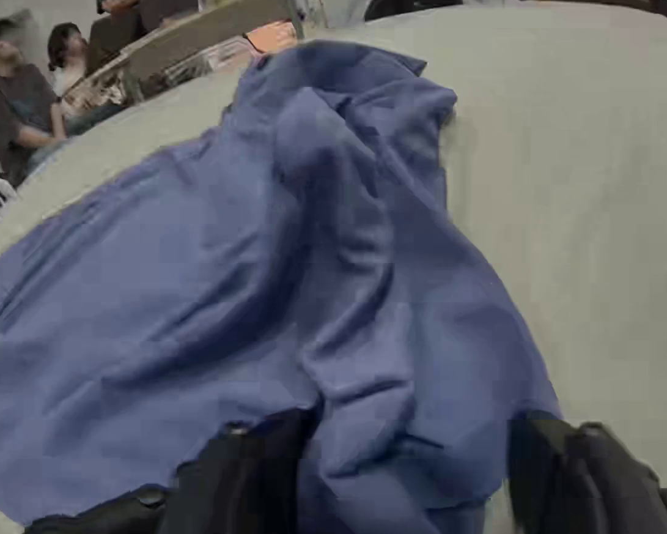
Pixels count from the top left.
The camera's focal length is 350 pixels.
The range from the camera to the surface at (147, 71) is 42.8 in.
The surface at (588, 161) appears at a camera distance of 5.7 in.
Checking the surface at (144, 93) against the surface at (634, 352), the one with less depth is the surface at (634, 352).
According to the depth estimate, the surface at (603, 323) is 3.7 in from the camera.
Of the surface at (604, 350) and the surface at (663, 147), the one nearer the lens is the surface at (604, 350).
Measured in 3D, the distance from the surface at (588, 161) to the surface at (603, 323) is 4.0 in.
